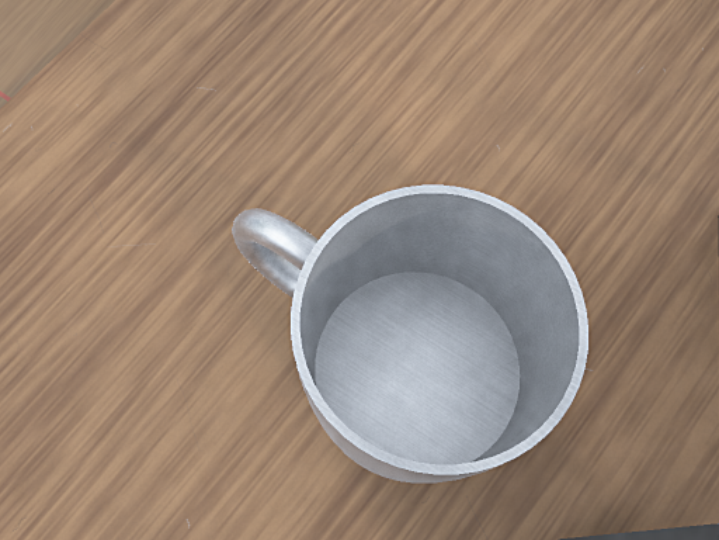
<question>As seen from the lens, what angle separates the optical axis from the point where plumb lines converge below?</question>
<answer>18 degrees</answer>
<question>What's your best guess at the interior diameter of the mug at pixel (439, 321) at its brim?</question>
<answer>7 cm</answer>
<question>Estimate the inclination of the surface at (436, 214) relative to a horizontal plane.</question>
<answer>88 degrees</answer>
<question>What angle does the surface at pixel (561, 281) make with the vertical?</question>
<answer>2 degrees</answer>
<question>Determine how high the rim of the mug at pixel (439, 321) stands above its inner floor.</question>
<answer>6 cm</answer>
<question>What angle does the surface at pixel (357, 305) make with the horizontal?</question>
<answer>0 degrees</answer>
